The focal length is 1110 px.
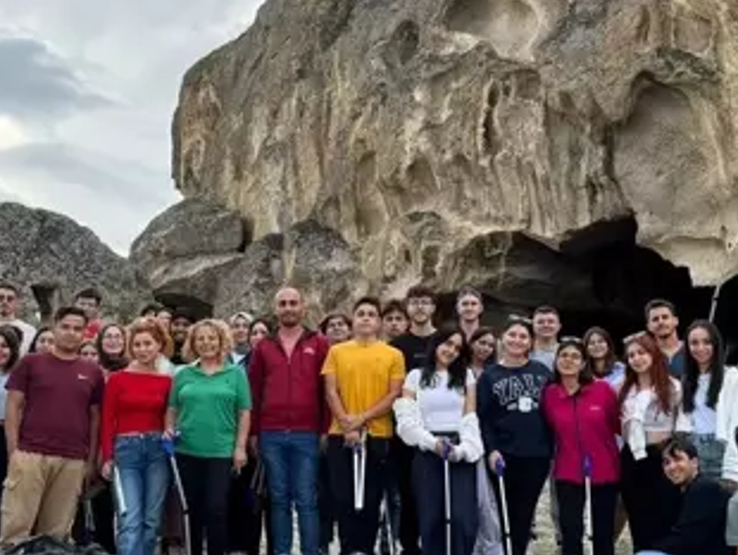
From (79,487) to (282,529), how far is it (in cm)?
124

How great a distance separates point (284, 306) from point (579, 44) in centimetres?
1269

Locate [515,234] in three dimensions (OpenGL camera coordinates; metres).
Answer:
(2.67, 0.77, -20.27)

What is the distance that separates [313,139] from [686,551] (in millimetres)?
19737

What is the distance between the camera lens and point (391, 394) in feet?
21.5

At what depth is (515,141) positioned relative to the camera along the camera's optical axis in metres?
19.7

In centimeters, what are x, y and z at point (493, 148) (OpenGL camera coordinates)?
(223, 228, -1997)

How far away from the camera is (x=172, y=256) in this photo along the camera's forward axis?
2652 centimetres

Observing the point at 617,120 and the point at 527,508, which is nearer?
the point at 527,508

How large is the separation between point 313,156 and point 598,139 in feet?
25.5

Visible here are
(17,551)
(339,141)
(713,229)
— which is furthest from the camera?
(339,141)

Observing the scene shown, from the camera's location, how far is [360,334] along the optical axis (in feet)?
22.3

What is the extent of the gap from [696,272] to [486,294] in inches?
188

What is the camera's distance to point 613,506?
6144 mm

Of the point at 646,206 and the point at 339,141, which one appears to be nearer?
the point at 646,206

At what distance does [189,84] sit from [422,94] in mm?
12659

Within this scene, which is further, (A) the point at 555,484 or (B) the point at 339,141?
(B) the point at 339,141

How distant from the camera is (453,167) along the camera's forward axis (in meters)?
20.5

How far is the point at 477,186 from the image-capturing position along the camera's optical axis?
20313mm

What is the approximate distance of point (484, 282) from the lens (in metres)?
21.3

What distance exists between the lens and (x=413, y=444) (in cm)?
631

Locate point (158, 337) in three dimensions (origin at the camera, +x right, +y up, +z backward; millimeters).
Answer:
(-1335, -381, -7115)

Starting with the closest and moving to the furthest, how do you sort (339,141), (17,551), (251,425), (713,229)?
(17,551)
(251,425)
(713,229)
(339,141)
